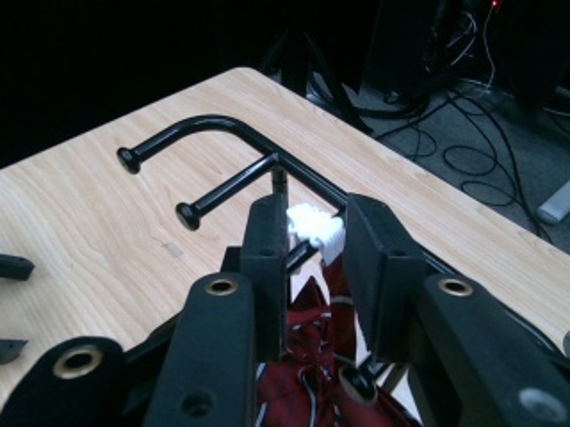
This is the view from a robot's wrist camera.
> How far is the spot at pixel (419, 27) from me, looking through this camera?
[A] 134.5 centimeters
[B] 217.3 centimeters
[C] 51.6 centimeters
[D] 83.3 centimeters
[A]
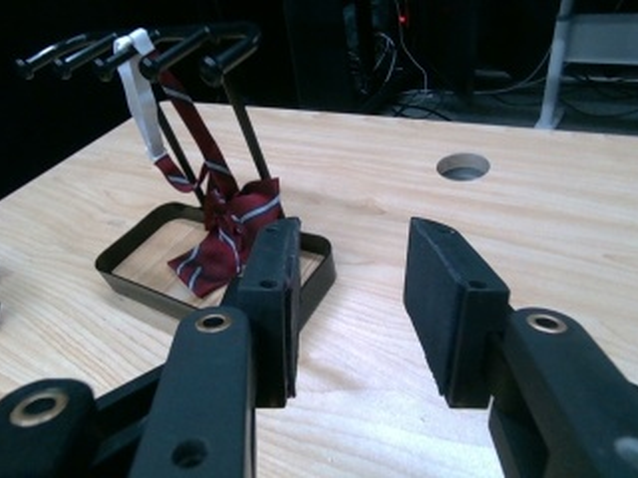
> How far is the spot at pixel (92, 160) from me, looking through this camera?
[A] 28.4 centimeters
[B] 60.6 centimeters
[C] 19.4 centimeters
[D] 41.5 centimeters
[B]
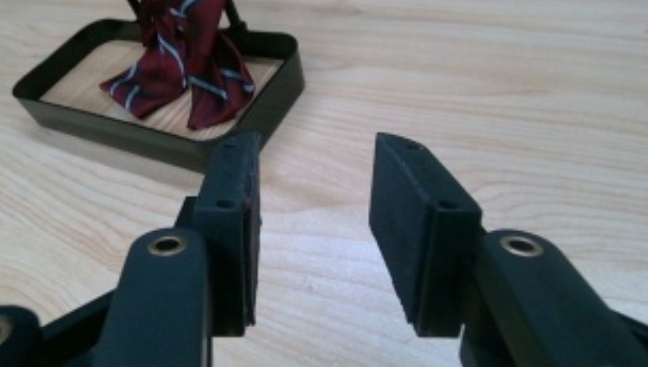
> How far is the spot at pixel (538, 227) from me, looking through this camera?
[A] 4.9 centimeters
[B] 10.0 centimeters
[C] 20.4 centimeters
[C]
